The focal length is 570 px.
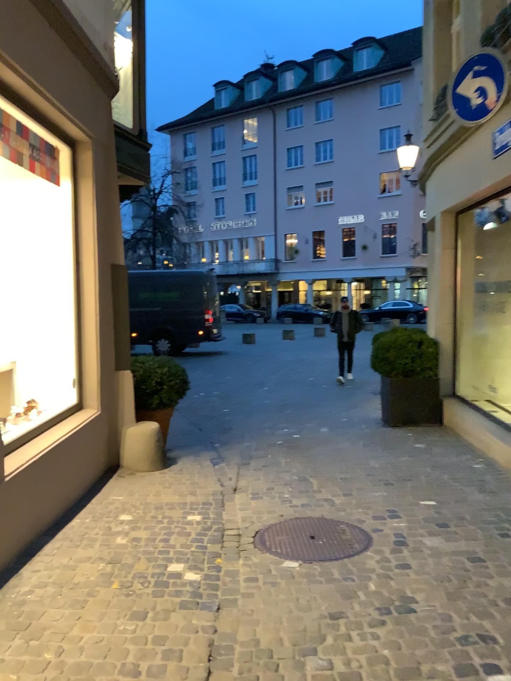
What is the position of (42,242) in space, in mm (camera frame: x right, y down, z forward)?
(-1838, -789, 4918)

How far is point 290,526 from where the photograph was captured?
371 centimetres

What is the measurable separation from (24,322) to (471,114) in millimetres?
3928

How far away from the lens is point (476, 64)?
4234 millimetres

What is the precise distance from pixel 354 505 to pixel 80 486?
2.06m

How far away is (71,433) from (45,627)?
5.89ft

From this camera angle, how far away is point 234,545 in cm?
343

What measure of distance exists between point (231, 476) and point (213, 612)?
2.23 meters

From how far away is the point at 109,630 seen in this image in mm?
2486

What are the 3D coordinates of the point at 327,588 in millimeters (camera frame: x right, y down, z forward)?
(366, 1279, 2844)

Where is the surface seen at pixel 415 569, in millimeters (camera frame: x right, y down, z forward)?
(850, 1249, 2996)

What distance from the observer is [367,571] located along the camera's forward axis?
3.00 meters

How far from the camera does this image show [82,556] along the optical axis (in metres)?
3.23

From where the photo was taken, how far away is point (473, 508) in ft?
12.7

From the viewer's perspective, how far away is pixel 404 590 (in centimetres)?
277

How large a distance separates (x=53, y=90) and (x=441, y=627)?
386cm

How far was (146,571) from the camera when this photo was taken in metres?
3.05

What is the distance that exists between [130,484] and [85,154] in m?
2.80
